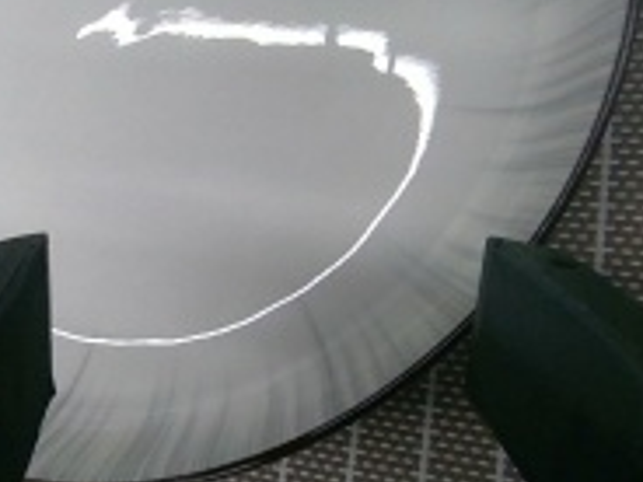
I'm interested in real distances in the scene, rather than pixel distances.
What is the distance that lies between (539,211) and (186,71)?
0.087 m

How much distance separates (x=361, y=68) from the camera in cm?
15.1

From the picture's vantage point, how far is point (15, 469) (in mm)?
81

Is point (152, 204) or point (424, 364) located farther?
point (152, 204)

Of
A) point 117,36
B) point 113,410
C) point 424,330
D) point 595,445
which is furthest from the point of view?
point 117,36

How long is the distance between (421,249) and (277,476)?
5.1 cm

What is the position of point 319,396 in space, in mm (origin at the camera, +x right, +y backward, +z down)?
(-1, -122, 24)

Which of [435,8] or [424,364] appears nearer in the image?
[424,364]

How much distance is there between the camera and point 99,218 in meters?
0.161

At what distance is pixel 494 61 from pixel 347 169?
3.2cm

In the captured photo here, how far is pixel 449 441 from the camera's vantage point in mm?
140

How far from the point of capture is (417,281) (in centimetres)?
13.1

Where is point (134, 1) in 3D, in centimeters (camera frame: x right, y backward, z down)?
(-4.3, -16.8, -5.5)

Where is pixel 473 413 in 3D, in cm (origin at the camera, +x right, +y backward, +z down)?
(2.6, -14.1, 3.0)

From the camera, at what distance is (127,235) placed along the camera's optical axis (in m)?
0.158

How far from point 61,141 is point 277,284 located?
0.207ft

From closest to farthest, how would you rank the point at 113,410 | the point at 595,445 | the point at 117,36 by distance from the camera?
the point at 595,445
the point at 113,410
the point at 117,36

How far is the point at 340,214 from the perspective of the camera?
146 mm

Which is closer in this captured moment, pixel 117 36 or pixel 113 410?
pixel 113 410

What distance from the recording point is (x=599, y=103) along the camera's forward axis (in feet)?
0.375

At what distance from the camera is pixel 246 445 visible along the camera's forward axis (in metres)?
0.118

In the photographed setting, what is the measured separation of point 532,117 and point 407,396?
54 millimetres

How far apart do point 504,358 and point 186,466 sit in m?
0.054
